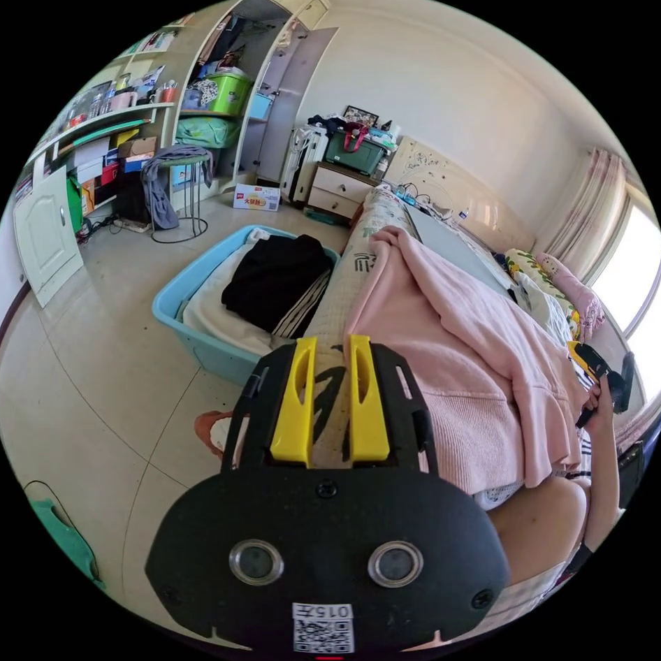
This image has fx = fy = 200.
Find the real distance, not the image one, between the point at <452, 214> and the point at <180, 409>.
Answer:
Around 237.9 centimetres, point to point.
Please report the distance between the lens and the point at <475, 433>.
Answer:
Roughly 11.4 centimetres from the viewpoint.
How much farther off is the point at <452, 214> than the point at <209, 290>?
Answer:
Close to 99.7 centimetres.
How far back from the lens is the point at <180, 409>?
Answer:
That's 47.9 centimetres.
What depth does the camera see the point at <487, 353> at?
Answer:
Around 16.2 centimetres.
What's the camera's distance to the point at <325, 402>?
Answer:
It's roughly 14.5 centimetres from the lens.
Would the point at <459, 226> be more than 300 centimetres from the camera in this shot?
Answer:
no
